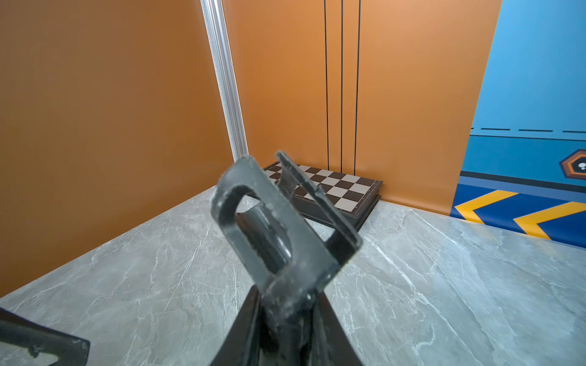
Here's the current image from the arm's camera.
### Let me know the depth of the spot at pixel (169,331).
10 inches.

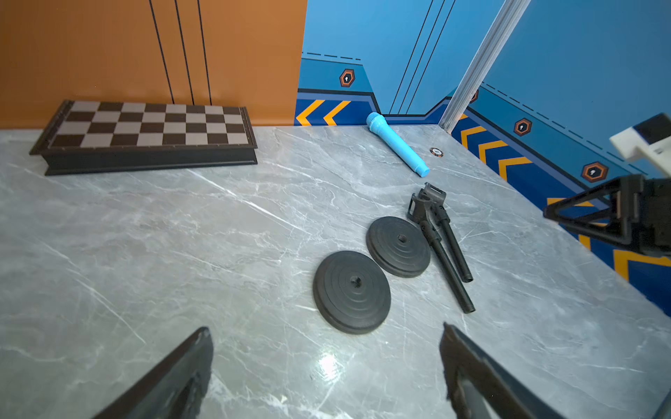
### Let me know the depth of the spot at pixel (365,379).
11 inches.

